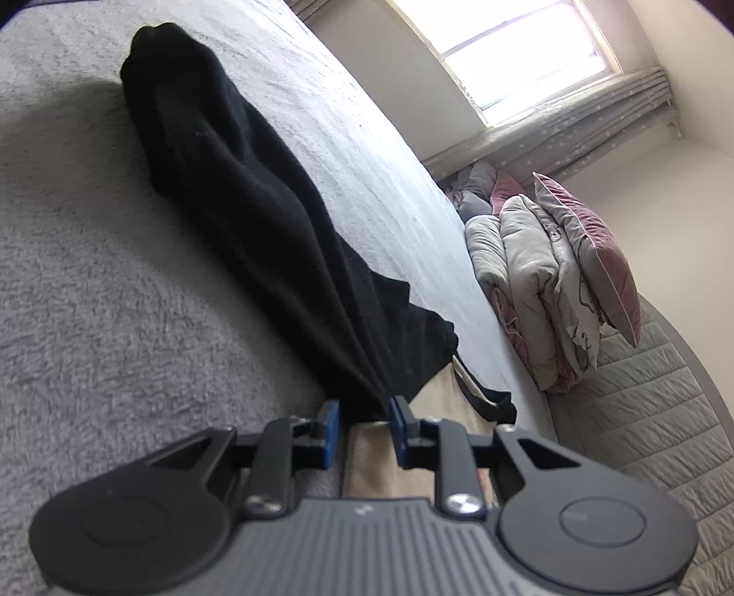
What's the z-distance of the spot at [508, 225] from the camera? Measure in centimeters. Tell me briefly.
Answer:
Depth: 107.4 centimetres.
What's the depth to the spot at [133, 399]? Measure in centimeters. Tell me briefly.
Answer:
It's roughly 8.6 centimetres from the lens.
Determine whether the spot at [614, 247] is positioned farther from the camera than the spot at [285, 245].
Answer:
yes
